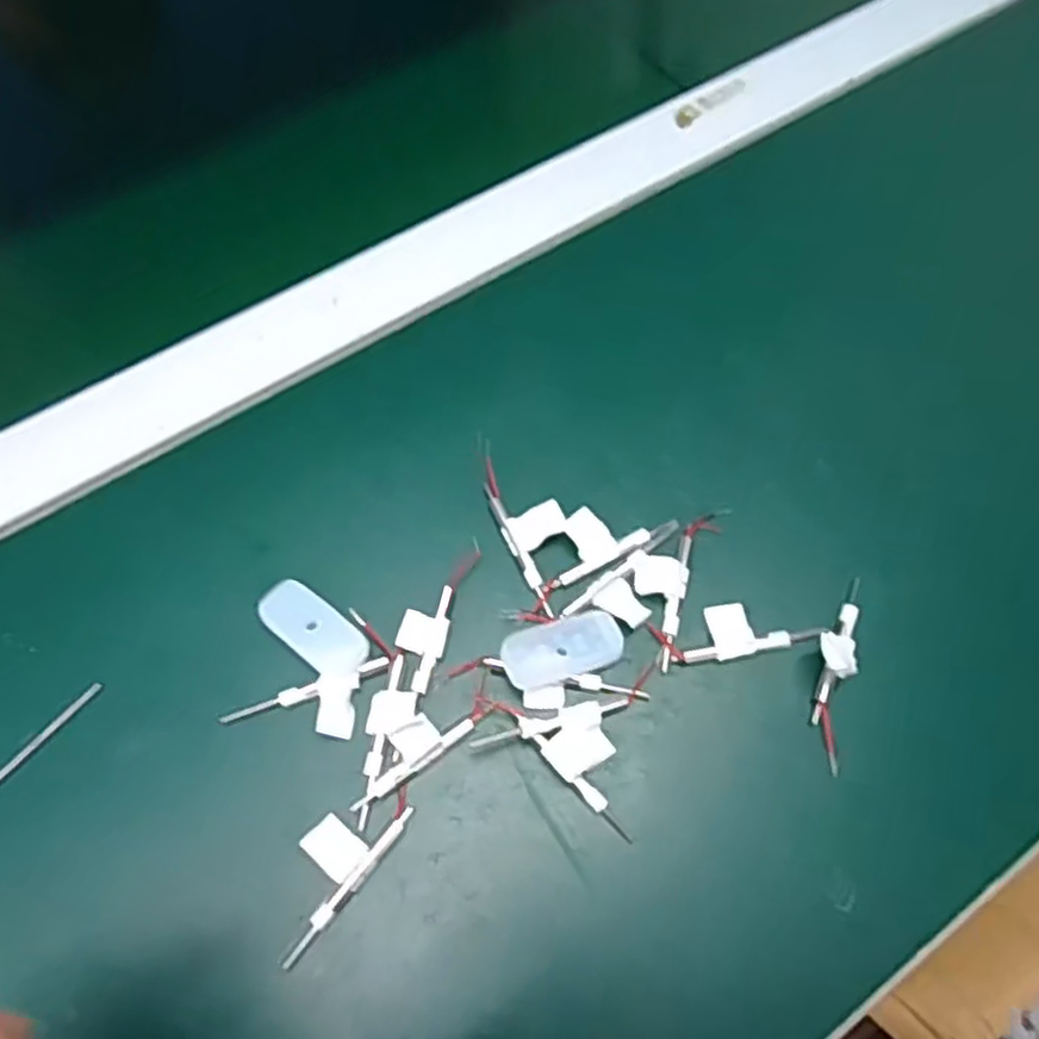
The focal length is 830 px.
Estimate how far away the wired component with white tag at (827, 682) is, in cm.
29.5
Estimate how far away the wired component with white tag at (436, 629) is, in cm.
29.9
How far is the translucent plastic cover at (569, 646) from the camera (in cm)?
29.1
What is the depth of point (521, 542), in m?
0.312
